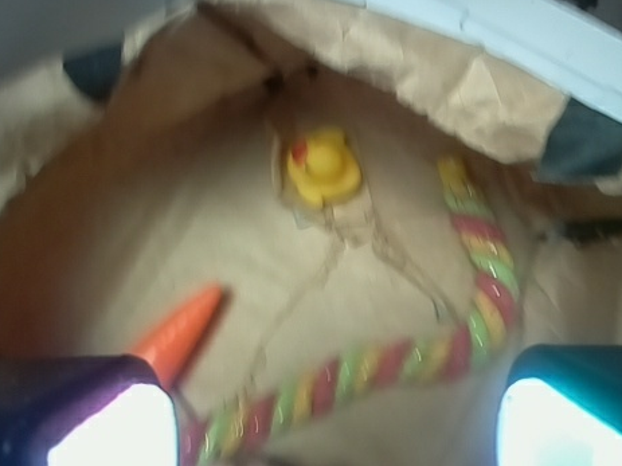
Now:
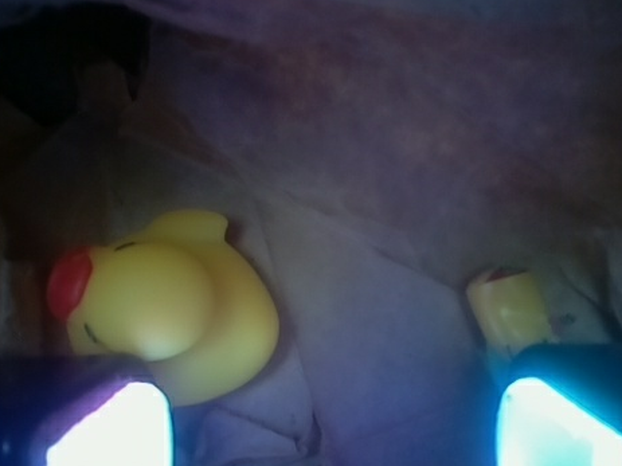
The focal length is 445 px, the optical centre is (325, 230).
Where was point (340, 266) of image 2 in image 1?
[387, 155]
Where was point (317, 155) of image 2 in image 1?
[381, 108]
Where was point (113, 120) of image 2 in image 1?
[298, 90]
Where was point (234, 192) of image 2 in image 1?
[346, 122]
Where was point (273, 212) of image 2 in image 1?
[361, 131]
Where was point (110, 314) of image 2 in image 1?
[304, 161]
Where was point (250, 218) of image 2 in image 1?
[352, 133]
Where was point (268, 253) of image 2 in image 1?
[358, 148]
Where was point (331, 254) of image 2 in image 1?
[384, 150]
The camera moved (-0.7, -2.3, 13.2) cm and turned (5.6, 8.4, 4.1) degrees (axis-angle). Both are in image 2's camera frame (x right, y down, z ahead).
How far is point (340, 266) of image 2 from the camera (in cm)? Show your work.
In image 1: (387, 155)
Lens distortion: small
With the camera's turn undone = (387, 155) rotated by (-5.6, -8.4, -4.1) degrees = (317, 198)
Disparity in y = 198 - 266 = -68 px
Pixels from centre = 198 - 230 = -32 px
Depth = (focal length * move down - pixels from centre * move ahead) / disparity = (445 * (-2.3) - (-32) * 13.2) / (-68) = (-1023.5 - (-422.4)) / (-68) = -601.1 / (-68) = 8.8 cm
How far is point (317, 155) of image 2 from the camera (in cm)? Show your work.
In image 1: (381, 108)
Lens distortion: small
With the camera's turn undone = (381, 108) rotated by (-5.6, -8.4, -4.1) degrees = (308, 153)
Disparity in x = 308 - 317 = -9 px, too small to triangulate
Estimated depth ~ 8.9 cm
